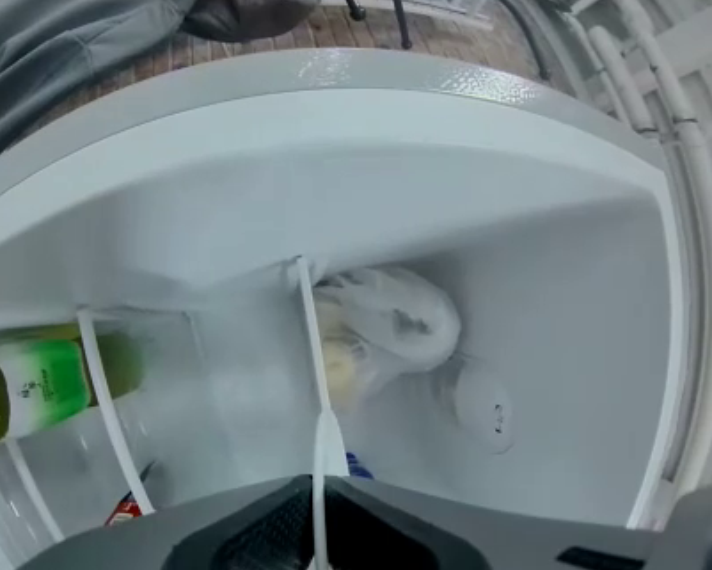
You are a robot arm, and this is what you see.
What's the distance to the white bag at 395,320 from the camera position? 328 millimetres
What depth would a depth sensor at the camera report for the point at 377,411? 463 millimetres
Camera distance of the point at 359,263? 306 millimetres
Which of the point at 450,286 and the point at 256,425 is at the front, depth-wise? the point at 450,286
